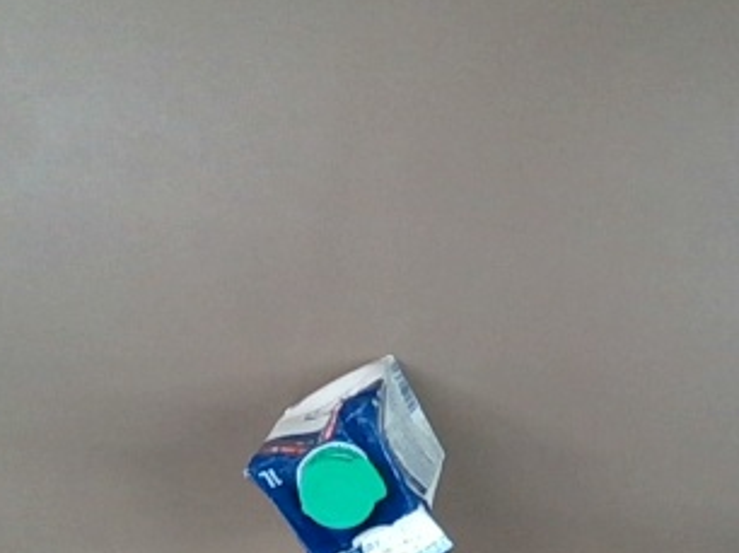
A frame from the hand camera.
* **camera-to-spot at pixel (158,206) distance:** 22.5 in
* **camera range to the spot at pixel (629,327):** 21.8 in
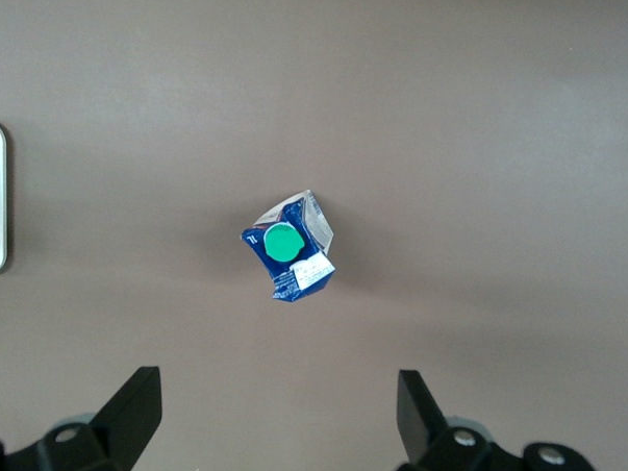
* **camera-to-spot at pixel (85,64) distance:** 20.7 in
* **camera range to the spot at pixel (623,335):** 22.0 in
